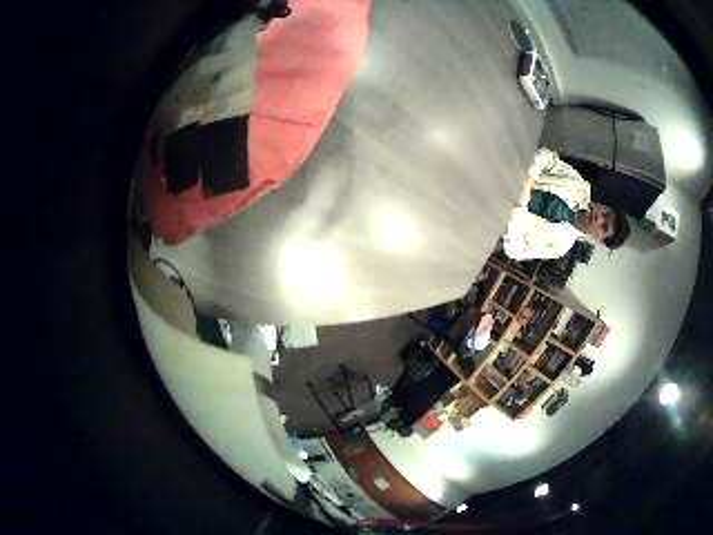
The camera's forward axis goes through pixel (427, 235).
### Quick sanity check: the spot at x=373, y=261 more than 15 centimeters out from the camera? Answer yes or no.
Yes

